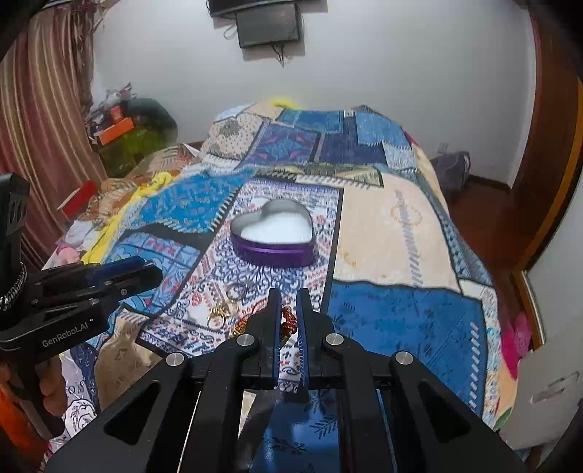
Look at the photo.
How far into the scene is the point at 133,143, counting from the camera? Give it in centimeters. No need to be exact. 129 cm
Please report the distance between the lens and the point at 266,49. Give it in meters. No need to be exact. 1.08 m
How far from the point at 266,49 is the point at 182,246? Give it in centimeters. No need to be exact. 149 cm
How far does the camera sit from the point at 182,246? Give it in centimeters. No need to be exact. 29 cm
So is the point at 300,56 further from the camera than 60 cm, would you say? yep
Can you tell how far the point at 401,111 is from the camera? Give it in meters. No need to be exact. 1.22 m
